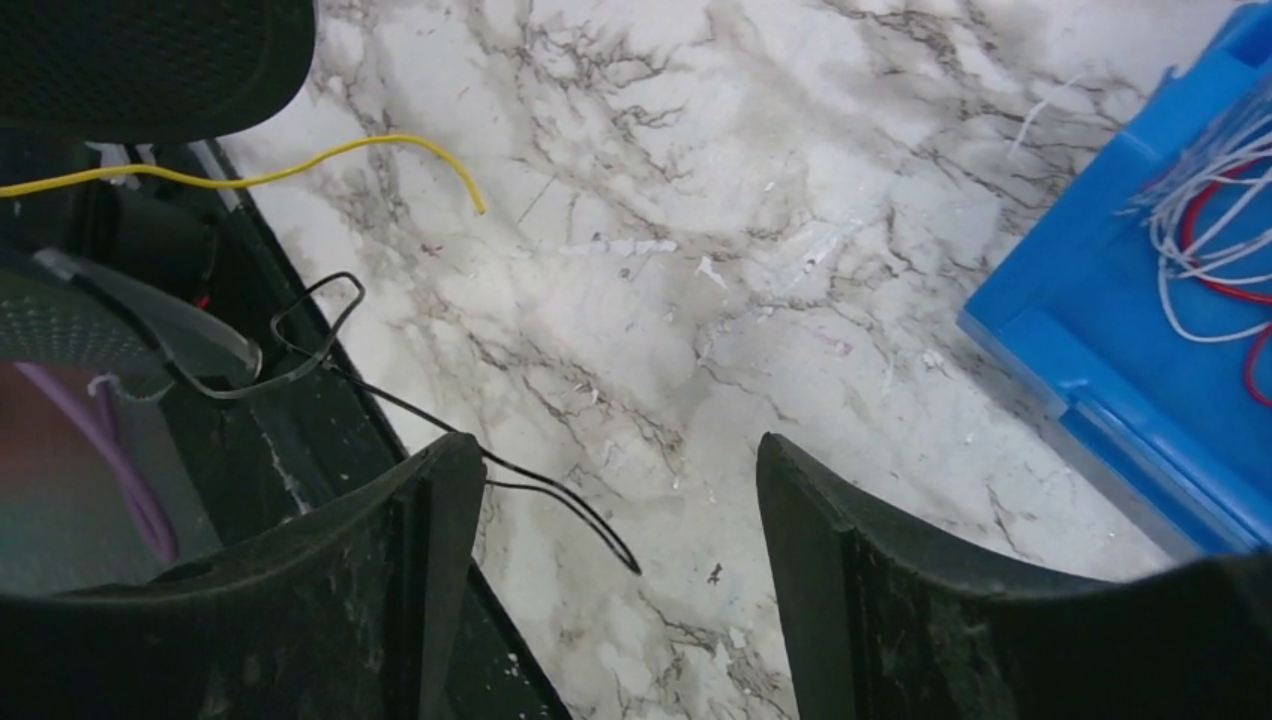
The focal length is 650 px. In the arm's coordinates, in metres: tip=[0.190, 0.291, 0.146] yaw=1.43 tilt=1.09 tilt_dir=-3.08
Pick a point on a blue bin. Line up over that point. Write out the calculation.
Blue bin: at (1074, 363)
Where the gripper would land: (745, 463)
Error right in the image ≈ 0.109 m
Error up in the image ≈ 0.024 m
Image right, in the arm's axes = (cos(yaw), sin(yaw)) = (cos(1.43), sin(1.43)) = (0.140, 0.990)
Image up, in the arm's axes = (-sin(yaw), cos(yaw)) = (-0.990, 0.140)
Move = error right × image right + error up × image up = 0.109 × (0.140, 0.990) + 0.024 × (-0.990, 0.140) = (-0.008, 0.111) m
New position = tip + move = (0.190, 0.291) + (-0.008, 0.111) = (0.182, 0.402) m
Length of the move = √((-0.008)² + 0.111²) = 0.111 m
Lined up before moving (within 0.02 m)? 0.111 ≥ 0.02, so no
